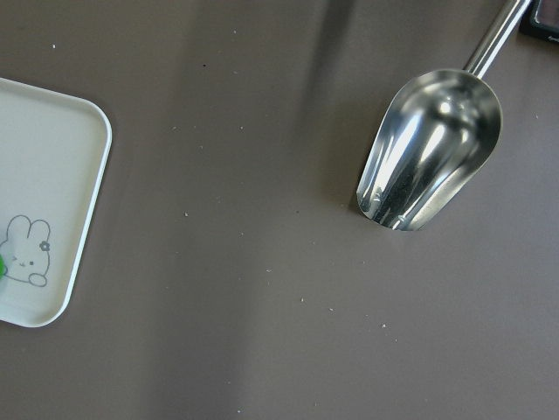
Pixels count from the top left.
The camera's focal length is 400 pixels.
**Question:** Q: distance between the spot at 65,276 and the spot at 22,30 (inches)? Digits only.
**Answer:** 9.6

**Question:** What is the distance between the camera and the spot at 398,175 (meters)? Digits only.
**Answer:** 0.366

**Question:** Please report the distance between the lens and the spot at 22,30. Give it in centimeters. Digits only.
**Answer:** 39.3

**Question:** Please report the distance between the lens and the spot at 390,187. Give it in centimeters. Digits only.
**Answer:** 36.9

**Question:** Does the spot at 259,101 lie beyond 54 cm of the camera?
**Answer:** No.

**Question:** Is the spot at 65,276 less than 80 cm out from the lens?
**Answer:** Yes.

